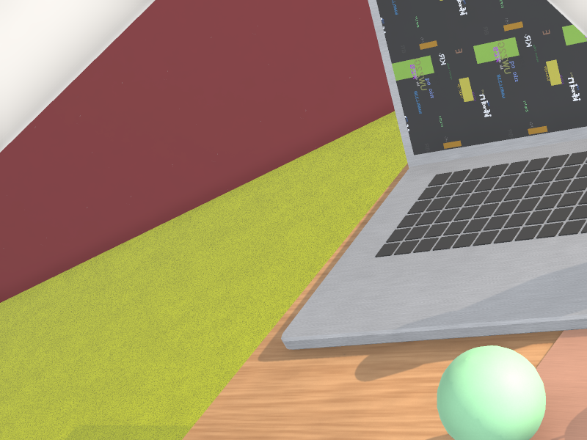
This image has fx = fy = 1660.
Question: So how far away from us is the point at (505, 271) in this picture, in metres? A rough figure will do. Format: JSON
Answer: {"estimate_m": 1.2}

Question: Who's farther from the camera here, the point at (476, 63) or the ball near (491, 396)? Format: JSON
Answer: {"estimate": "point at (476, 63)"}

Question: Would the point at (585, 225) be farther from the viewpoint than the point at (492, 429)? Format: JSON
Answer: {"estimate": true}

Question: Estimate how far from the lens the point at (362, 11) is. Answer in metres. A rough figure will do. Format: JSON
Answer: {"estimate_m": 3.7}

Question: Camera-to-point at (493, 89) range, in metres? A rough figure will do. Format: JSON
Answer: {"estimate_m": 1.3}

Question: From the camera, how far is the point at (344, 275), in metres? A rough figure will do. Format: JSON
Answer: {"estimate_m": 1.3}

